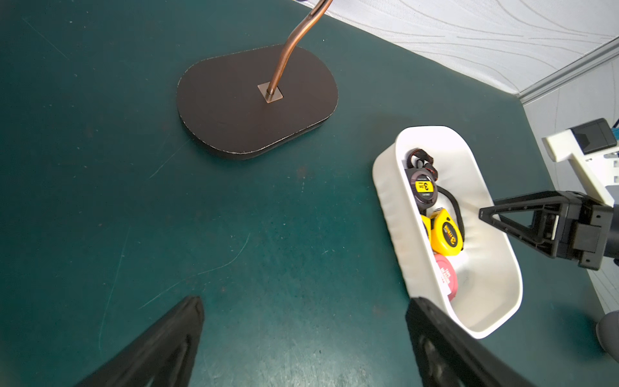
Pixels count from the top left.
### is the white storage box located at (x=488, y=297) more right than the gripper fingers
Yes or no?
yes

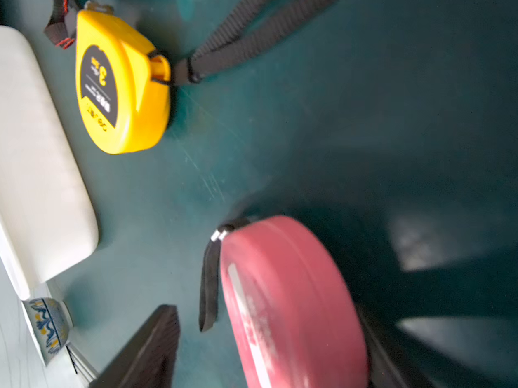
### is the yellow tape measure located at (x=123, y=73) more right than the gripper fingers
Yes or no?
no

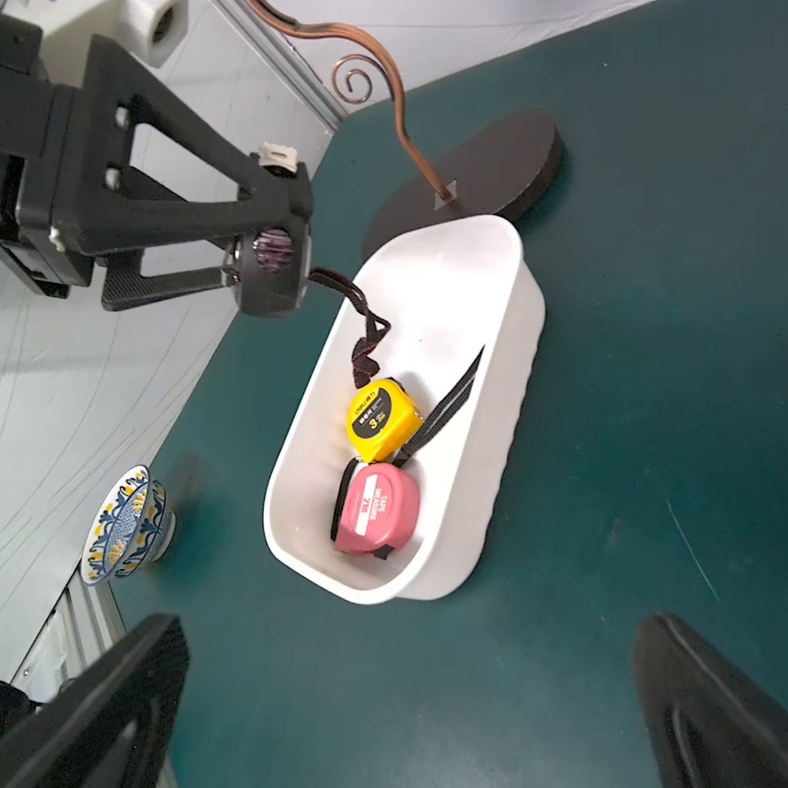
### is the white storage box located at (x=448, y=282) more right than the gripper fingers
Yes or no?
yes

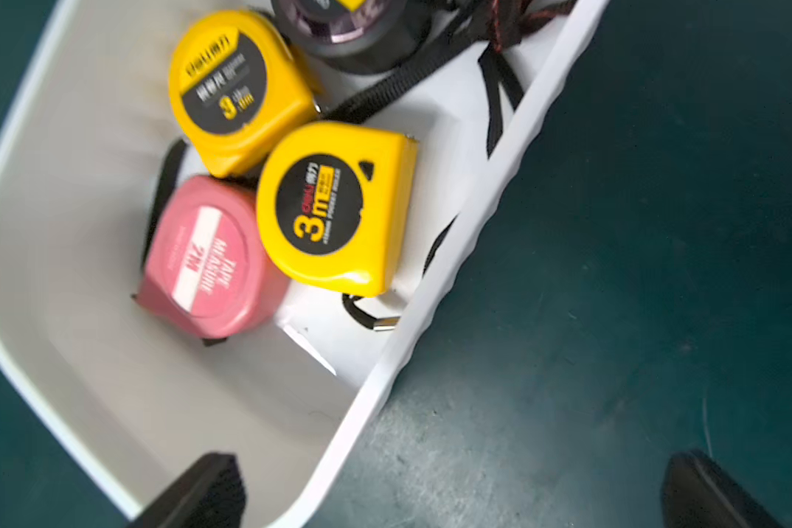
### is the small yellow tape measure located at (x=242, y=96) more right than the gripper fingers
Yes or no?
no

